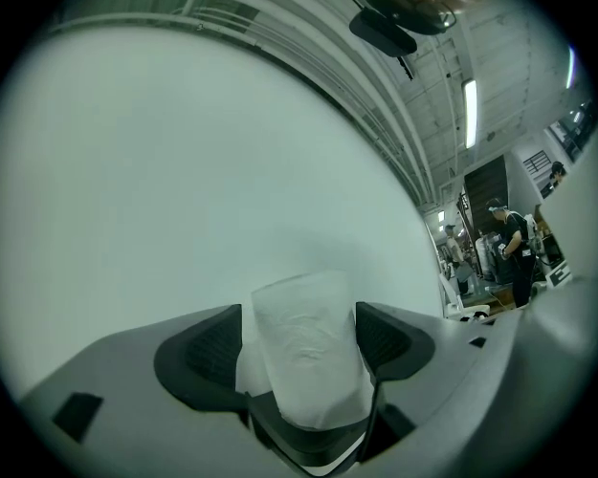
How far does pixel (399, 146) lie from the point of view of this shot? Tell me briefly.

Close to 4.8 feet.

From this vantage point, how far off is pixel (236, 124)? Tell me briefly.

Somewhere near 0.7 feet.

Which is closest to the camera between pixel (412, 182) and pixel (368, 126)? Tell me briefly.

Pixel (368, 126), I think.

how far away is pixel (276, 214) from pixel (428, 203)
Tell me briefly.

Somewhere around 14.3 feet.

Does pixel (387, 152) or pixel (276, 214) sit farther from the camera? Answer in a sentence.

Pixel (387, 152) is further away.

What distance separates pixel (412, 182) from pixel (399, 146)? Tell me briefly.

Straight line: 3.2 feet.

From the camera's point of view, is pixel (428, 203) more than 20 feet away?

No

